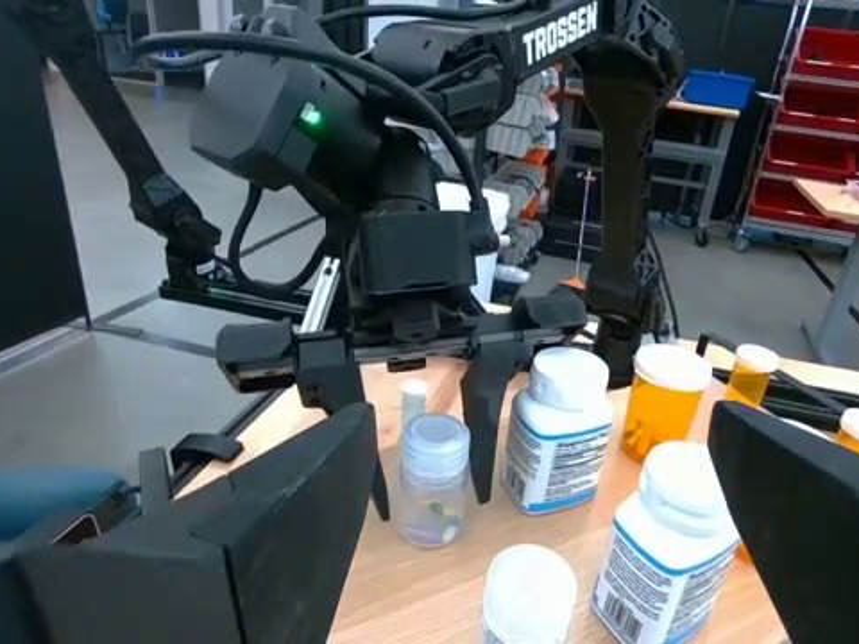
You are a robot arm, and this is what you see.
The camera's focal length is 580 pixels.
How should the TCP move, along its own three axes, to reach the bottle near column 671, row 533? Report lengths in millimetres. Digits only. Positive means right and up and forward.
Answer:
(+61, -96, +82)
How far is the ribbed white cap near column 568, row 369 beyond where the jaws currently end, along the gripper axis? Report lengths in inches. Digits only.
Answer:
6.6
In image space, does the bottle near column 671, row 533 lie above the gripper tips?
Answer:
no
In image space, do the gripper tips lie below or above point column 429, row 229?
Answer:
below
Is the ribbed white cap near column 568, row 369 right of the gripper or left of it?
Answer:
right
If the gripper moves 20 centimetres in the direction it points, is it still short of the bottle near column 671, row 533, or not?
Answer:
no
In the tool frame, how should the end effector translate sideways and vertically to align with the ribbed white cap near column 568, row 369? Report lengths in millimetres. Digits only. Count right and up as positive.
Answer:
(+31, -67)
